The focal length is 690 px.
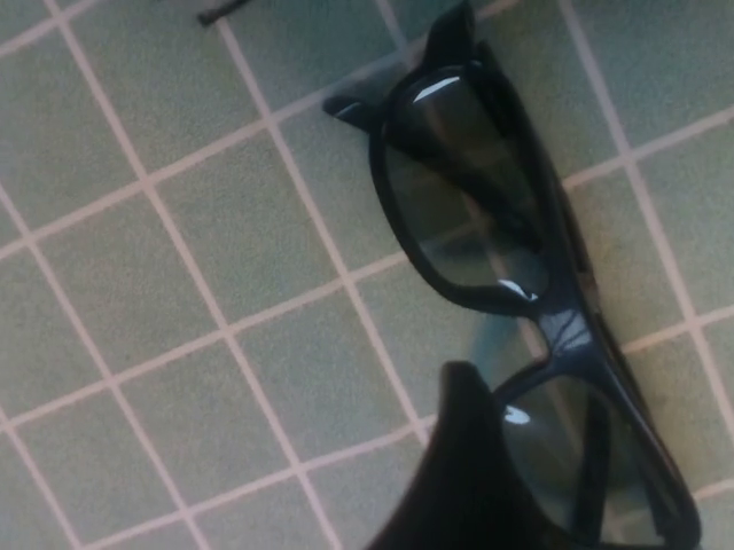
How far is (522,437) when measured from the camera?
196mm

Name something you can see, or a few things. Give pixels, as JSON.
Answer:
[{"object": "glasses", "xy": [516, 298]}]

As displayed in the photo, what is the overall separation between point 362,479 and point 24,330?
11.2cm

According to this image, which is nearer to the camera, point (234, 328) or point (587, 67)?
point (587, 67)

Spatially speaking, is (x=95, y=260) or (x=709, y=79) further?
(x=95, y=260)

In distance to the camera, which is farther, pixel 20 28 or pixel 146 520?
pixel 146 520

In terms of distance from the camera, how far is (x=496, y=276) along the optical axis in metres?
0.19

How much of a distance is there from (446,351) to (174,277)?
81mm

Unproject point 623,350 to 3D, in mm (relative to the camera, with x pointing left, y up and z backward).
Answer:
(-72, -18, -189)

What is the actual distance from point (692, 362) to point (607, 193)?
5.2 cm

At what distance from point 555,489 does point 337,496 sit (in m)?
0.06

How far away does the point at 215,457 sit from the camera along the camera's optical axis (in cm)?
21.2

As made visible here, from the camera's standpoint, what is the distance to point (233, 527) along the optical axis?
8.52 inches

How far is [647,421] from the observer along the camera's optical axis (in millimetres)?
188

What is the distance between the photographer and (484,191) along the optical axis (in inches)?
7.25

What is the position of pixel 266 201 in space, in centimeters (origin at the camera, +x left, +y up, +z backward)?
(2.5, 2.3, -19.3)

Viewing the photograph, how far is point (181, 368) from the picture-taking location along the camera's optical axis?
0.21 m

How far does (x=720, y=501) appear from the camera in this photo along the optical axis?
7.62 inches
